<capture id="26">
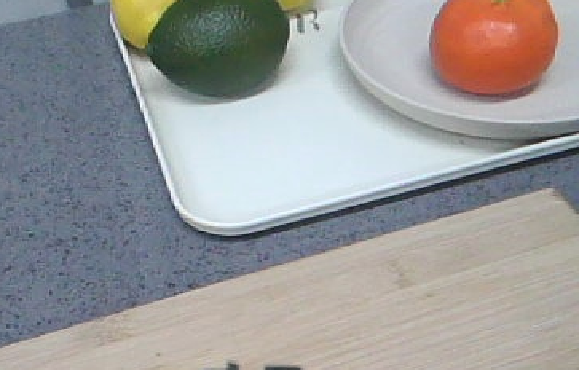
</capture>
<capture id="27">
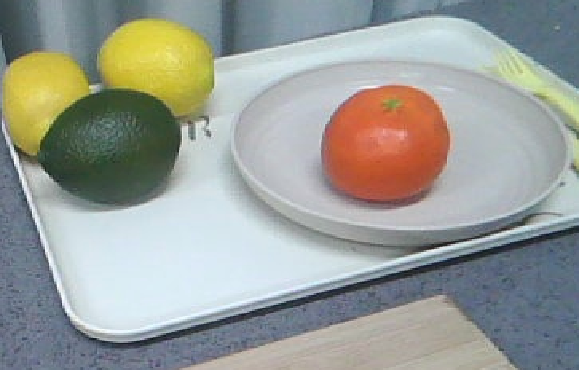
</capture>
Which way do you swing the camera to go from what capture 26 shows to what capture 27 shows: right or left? right
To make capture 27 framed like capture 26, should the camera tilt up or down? down
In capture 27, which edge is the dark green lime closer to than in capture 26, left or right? left
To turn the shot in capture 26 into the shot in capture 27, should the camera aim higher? yes
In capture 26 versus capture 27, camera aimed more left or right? left
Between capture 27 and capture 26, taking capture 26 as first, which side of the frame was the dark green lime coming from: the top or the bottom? the top
